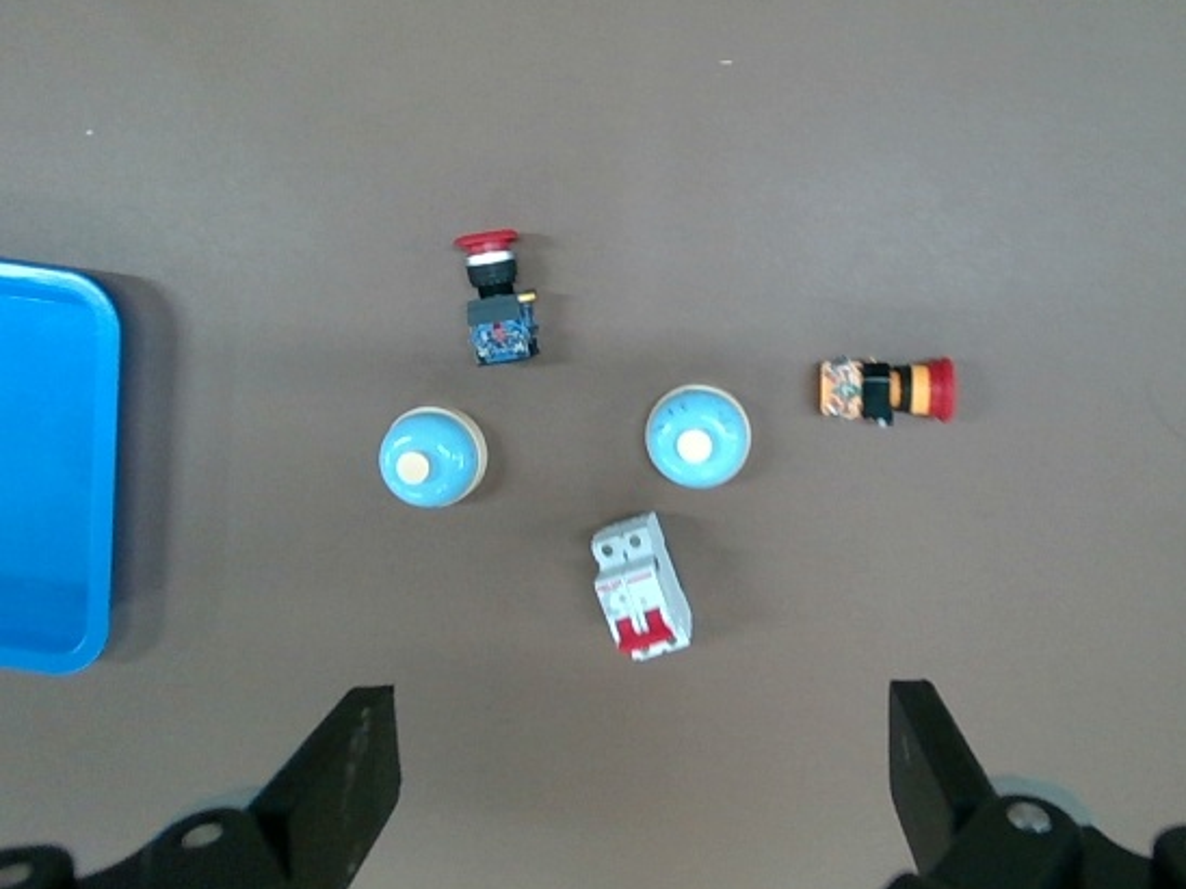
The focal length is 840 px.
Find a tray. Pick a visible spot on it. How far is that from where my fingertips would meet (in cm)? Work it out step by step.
Where the fingertips would meet: at (642, 697), depth ≈ 16.4 cm
Tray: at (48, 466), depth ≈ 55.3 cm
Forward = object depth − fingertip depth = 55.3 − 16.4 = 38.9 cm
Right of the fingertips ≈ -42.2 cm
Down from the fingertips ≈ -1.1 cm
Total distance = √(forward² + right² + down²) = √(38.9² + (-42.2)² + (-1.1)²) = 57.4 cm
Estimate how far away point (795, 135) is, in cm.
49.9
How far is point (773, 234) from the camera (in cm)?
50.7
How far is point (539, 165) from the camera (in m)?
0.511
